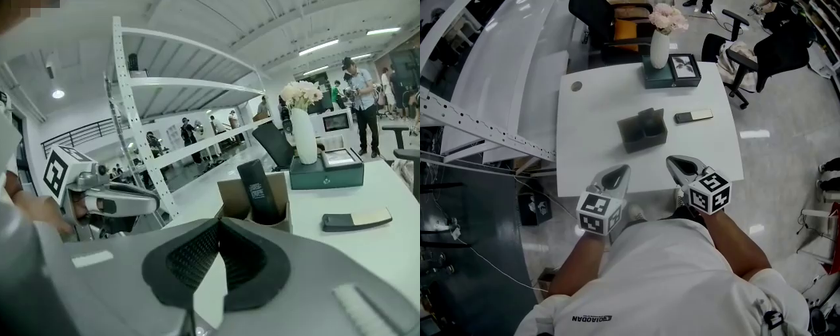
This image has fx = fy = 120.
Input: From the camera, how far is the remote control at column 255, row 191, in meters?
Output: 0.229
Input: Quick one: how much further out is pixel column 205, row 124 than pixel column 148, row 89, in meters?
Output: 3.677
Input: Find the real distance, not the image one, between the remote control at column 255, row 191 and pixel column 163, row 225. Answer in meters.
Output: 1.110
